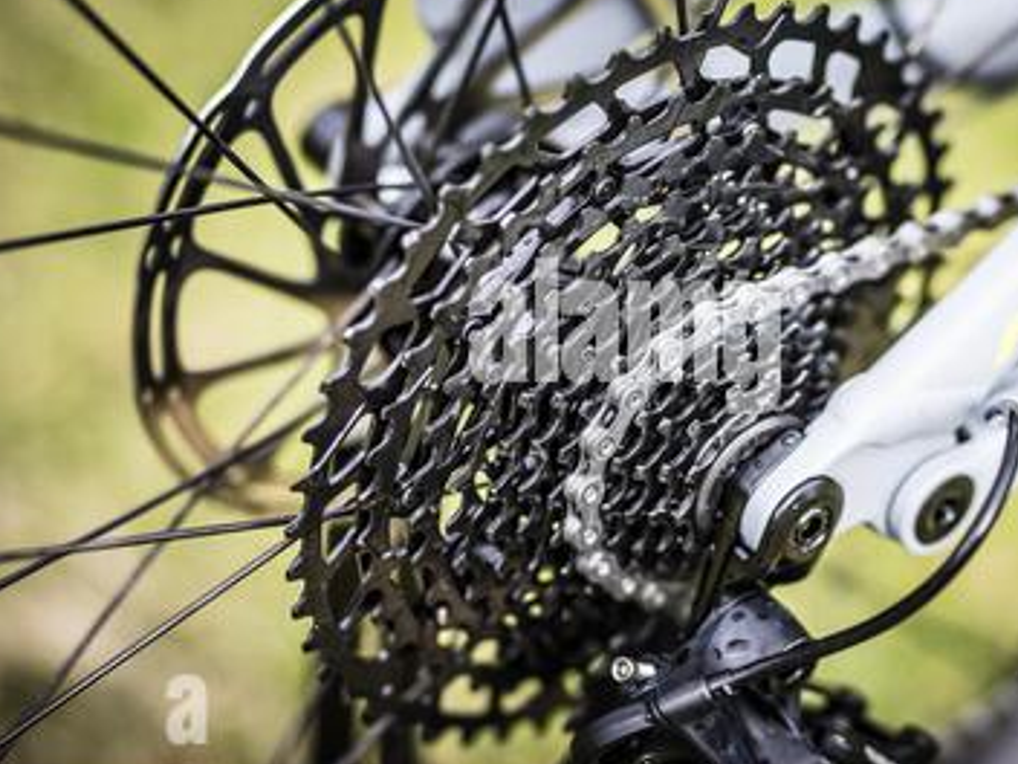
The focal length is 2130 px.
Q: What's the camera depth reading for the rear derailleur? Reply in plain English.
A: The depth of the rear derailleur is 490 mm.
